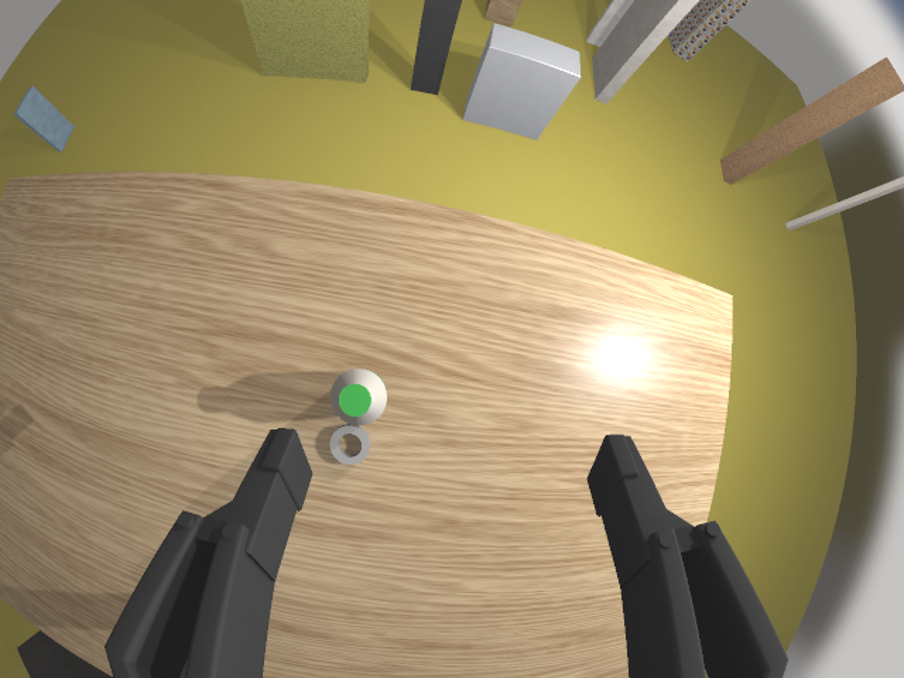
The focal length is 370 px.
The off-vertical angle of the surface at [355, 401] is 90°.
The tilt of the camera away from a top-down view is 12°.
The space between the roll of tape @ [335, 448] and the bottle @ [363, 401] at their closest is 1.6 centimetres.
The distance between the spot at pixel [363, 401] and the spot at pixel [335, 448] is 16.8 centimetres.
